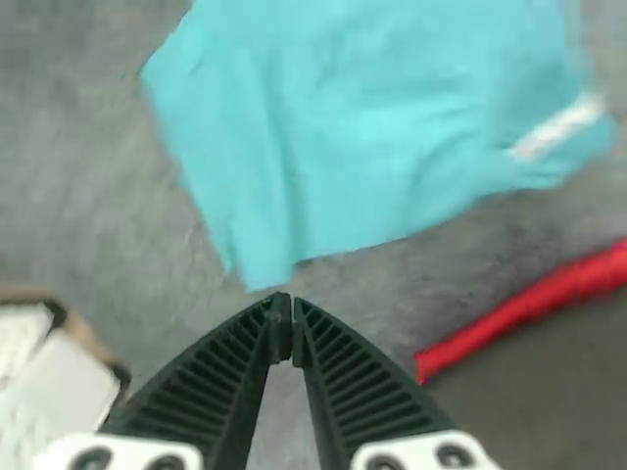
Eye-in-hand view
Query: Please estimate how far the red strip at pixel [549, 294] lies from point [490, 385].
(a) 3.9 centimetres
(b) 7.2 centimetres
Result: b
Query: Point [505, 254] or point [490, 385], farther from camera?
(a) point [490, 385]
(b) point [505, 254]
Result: b
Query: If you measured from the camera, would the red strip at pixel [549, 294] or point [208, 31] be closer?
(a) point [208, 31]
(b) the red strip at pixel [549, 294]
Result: a
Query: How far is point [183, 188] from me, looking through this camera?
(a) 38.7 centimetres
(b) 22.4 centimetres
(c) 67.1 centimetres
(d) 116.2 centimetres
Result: b
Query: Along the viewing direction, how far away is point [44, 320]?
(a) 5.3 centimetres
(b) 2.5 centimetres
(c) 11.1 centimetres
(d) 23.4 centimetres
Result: d
